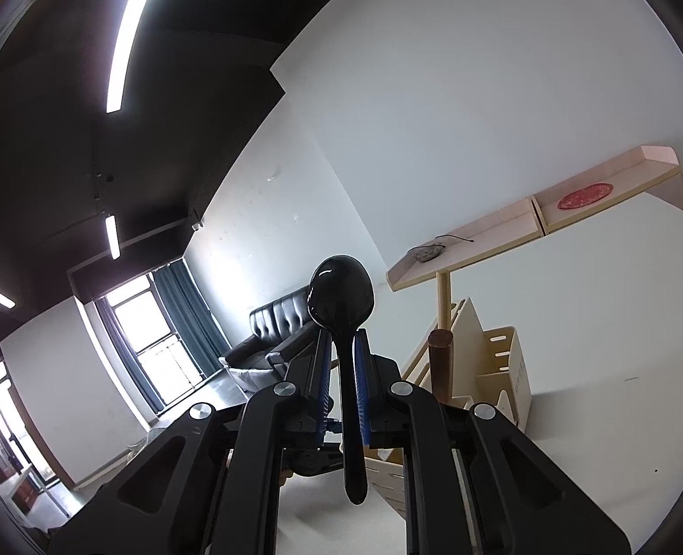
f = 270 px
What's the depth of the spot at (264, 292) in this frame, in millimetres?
about 3520 millimetres

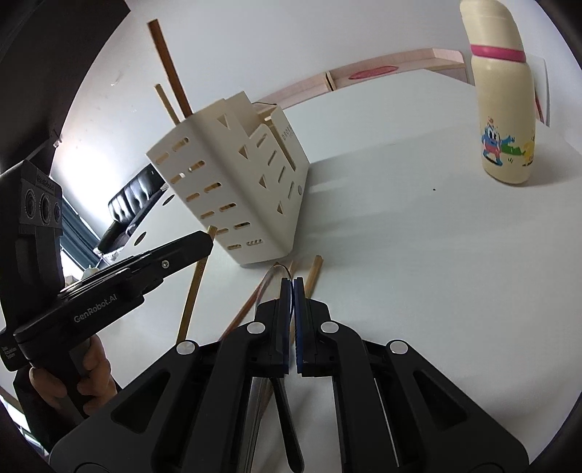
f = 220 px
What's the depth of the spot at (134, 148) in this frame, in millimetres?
about 2207 millimetres

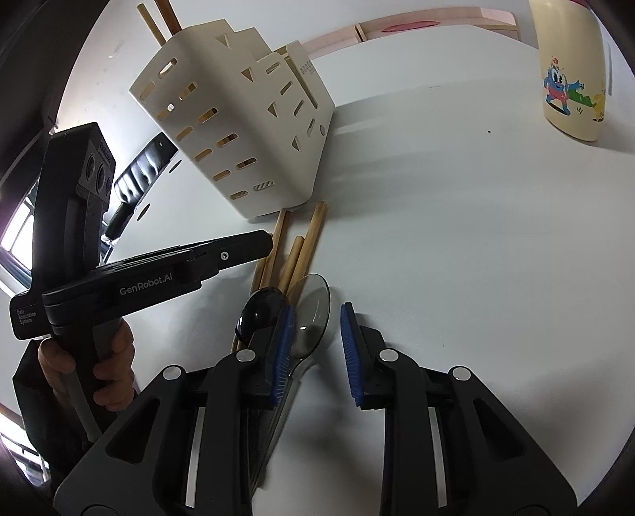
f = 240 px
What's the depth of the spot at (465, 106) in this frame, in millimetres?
about 212 millimetres

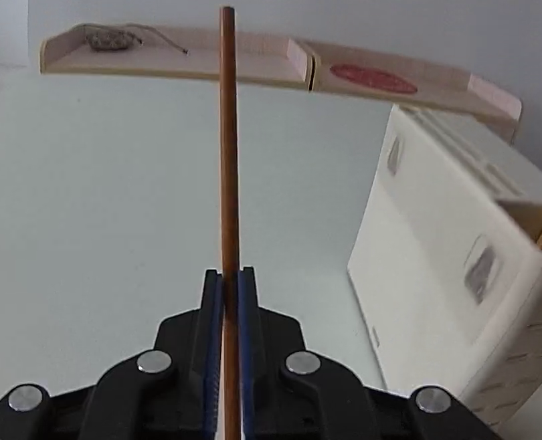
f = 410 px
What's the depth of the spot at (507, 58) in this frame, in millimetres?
about 1514 millimetres

